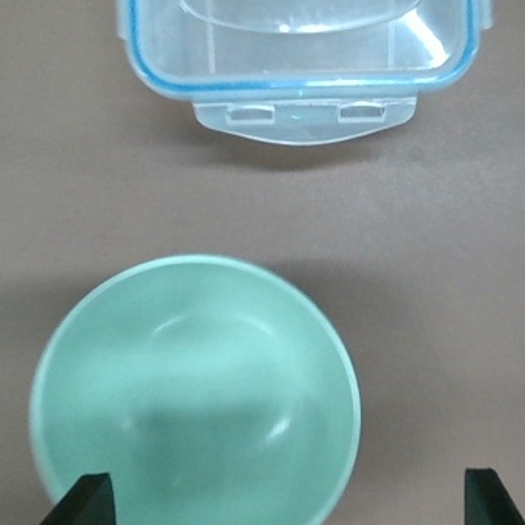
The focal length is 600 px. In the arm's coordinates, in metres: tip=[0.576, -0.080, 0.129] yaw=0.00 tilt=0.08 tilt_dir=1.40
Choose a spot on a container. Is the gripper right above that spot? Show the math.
Container: pixel (300, 17)
Where the gripper would land: (301, 380)
Gap right in the image ≈ 0.001 m
Gap up in the image ≈ 0.167 m
Image right, in the arm's axes = (cos(yaw), sin(yaw)) = (cos(0.00), sin(0.00)) = (1.000, 0.000)
Image up, in the arm's axes = (-sin(yaw), cos(yaw)) = (0.000, 1.000)
Move = gap right × image right + gap up × image up = 0.001 × (1.000, 0.000) + 0.167 × (0.000, 1.000) = (0.001, 0.167) m
Goal = tip + move = (0.576, -0.080) + (0.001, 0.167) = (0.577, 0.087) m
Distance to move = √(0.001² + 0.167²) = 0.167 m
Lined up (within 0.02 m)? 0.167 ≥ 0.02, so no
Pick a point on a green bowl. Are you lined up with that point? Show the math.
Green bowl: pixel (197, 379)
Where the gripper would land: (301, 380)
Gap right in the image ≈ -0.051 m
Gap up in the image ≈ 0.000 m
Image right, in the arm's axes = (cos(yaw), sin(yaw)) = (cos(0.00), sin(0.00)) = (1.000, 0.000)
Image up, in the arm's axes = (-sin(yaw), cos(yaw)) = (0.000, 1.000)
Move = gap right × image right + gap up × image up = -0.051 × (1.000, 0.000) + 0.000 × (0.000, 1.000) = (-0.051, 0.000) m
Goal = tip + move = (0.576, -0.080) + (-0.051, 0.000) = (0.525, -0.080) m
Distance to move = √((-0.051)² + 0.000²) = 0.051 m
Lined up (within 0.02 m)? 0.051 ≥ 0.02, so no
